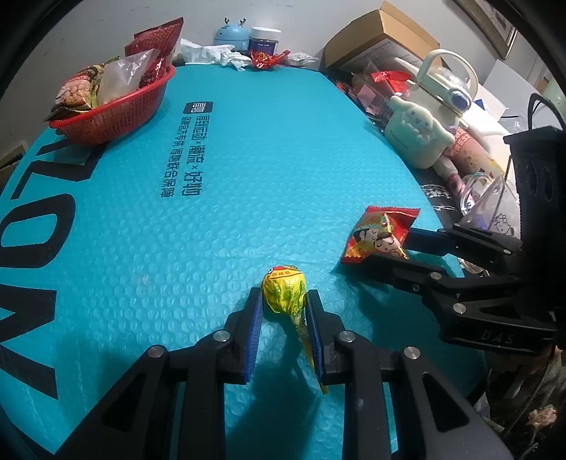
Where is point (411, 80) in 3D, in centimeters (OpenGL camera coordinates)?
(28.1, 34.6, -31.1)

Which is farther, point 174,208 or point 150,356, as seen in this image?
point 174,208

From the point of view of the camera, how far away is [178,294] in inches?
4.72

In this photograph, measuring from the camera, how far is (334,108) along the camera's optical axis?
11.40 inches

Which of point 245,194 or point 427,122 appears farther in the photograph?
point 427,122

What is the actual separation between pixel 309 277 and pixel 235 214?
7.0cm

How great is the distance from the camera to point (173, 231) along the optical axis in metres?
0.14

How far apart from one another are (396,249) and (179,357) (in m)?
0.14

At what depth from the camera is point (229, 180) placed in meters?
0.17

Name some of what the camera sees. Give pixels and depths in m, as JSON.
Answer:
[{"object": "red basket", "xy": [113, 117], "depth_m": 0.139}, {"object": "teal bubble mat", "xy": [248, 170], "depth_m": 0.184}, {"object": "yellow lollipop", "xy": [284, 289], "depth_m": 0.108}]

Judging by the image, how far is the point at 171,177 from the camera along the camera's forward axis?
0.539ft

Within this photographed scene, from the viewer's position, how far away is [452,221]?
0.24m

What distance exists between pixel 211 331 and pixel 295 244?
8.2cm

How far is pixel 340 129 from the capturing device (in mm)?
254

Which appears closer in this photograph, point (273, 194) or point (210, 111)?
point (273, 194)

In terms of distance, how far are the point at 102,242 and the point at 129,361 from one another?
0.09 metres

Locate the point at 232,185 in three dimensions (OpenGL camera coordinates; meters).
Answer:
(-0.041, 0.044, -0.172)

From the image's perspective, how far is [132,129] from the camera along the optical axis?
0.18 metres
